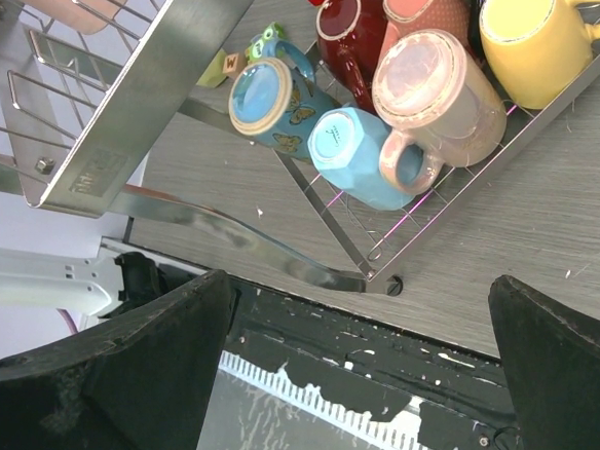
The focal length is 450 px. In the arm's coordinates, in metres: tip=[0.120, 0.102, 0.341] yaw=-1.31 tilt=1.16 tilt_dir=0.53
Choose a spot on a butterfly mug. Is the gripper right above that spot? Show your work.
Butterfly mug: pixel (277, 101)
Going straight down, the gripper lands at: (544, 309)
Gap right in the picture ≈ -0.201 m
Gap up in the picture ≈ 0.201 m
Picture right, in the arm's axes = (cos(yaw), sin(yaw)) = (cos(-1.31), sin(-1.31)) = (0.258, -0.966)
Picture up, in the arm's axes = (-sin(yaw), cos(yaw)) = (0.966, 0.258)
Move = gap right × picture right + gap up × picture up = -0.201 × (0.258, -0.966) + 0.201 × (0.966, 0.258) = (0.142, 0.246) m
Goal = tip + move = (0.120, 0.102) + (0.142, 0.246) = (0.262, 0.348) m
Distance to move = √(0.142² + 0.246²) = 0.284 m
Lined up (within 0.02 m)? 0.284 ≥ 0.02, so no
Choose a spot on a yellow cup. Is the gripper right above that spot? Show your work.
Yellow cup: pixel (537, 36)
Going straight down, the gripper lands at: (544, 309)
Gap right in the picture ≈ 0.039 m
Gap up in the picture ≈ 0.192 m
Picture right, in the arm's axes = (cos(yaw), sin(yaw)) = (cos(-1.31), sin(-1.31)) = (0.258, -0.966)
Picture up, in the arm's axes = (-sin(yaw), cos(yaw)) = (0.966, 0.258)
Move = gap right × picture right + gap up × picture up = 0.039 × (0.258, -0.966) + 0.192 × (0.966, 0.258) = (0.196, 0.012) m
Goal = tip + move = (0.120, 0.102) + (0.196, 0.012) = (0.316, 0.114) m
Distance to move = √(0.196² + 0.012²) = 0.196 m
Lined up (within 0.02 m)? 0.196 ≥ 0.02, so no
